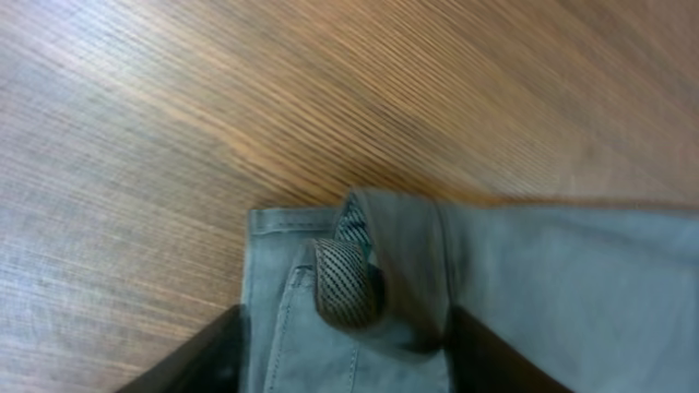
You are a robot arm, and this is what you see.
Measured from the camera, pixel (x=580, y=361) is 21.3 centimeters away.
Of pixel (x=653, y=140) and pixel (x=418, y=118), the lower depth value goes to pixel (x=418, y=118).
Pixel (x=213, y=228) sits 14.6 centimeters from the camera.
Pixel (x=62, y=147) sits 12.6 centimeters from the camera.
